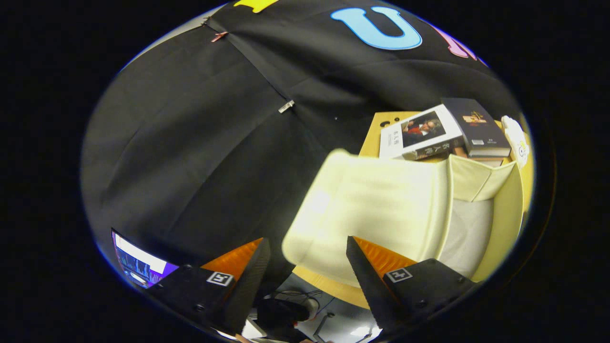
depth reading for the wooden table at pixel x=376, y=136: 0.592 metres
nearest pick (the point at x=186, y=193, the point at x=232, y=267): The point at x=232, y=267
Euclidean distance the point at x=202, y=223 to the wooden table at pixel x=376, y=136: 0.835 metres
the point at x=202, y=223 distance from lens: 0.508 metres
range to the point at x=397, y=144: 0.426 metres
the point at x=187, y=230 depth (from camera): 0.455 metres
which nearer the point at x=292, y=69 vs the point at x=431, y=239: The point at x=431, y=239
